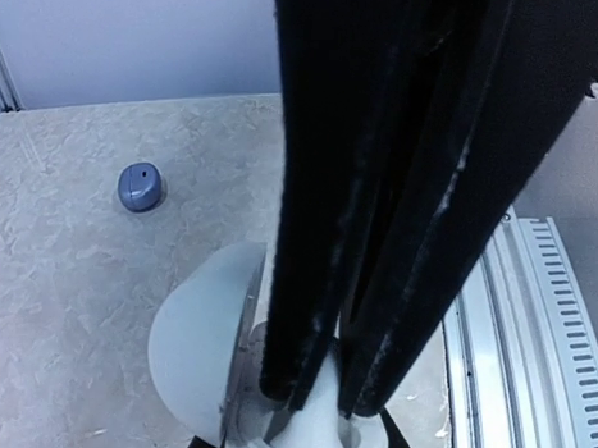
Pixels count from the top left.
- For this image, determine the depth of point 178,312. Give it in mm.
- 77 millimetres.
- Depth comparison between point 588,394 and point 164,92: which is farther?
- Point 164,92.
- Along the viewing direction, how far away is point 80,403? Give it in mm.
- 302 millimetres.
